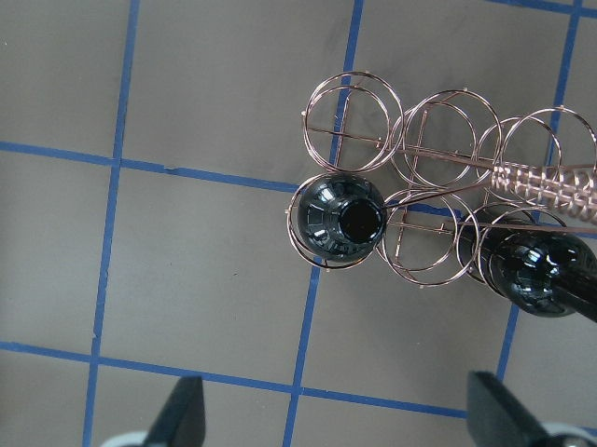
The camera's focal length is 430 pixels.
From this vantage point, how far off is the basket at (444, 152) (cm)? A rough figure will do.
49 centimetres
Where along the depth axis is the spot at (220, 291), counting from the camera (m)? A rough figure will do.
0.51 metres
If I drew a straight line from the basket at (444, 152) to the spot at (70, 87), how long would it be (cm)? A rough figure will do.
43 centimetres
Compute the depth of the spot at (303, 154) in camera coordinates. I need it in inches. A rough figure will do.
19 inches
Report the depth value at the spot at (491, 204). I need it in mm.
480 millimetres
